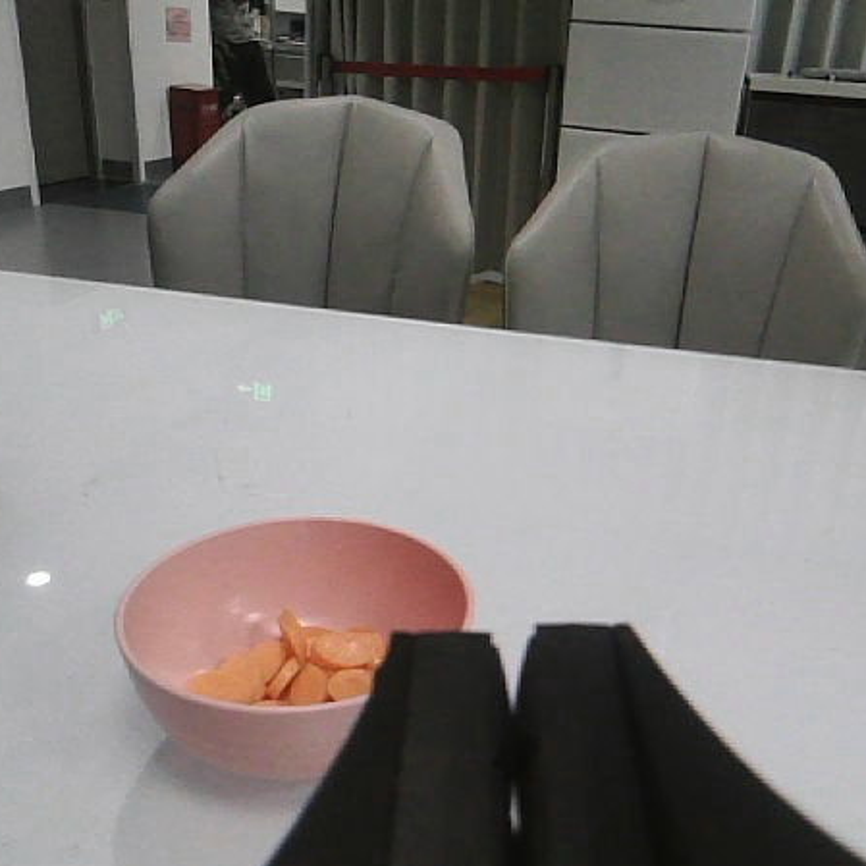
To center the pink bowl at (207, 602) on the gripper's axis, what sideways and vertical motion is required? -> Left by 0.128 m, then down by 0.140 m.
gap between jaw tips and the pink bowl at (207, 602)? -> Roughly 0.326 m.
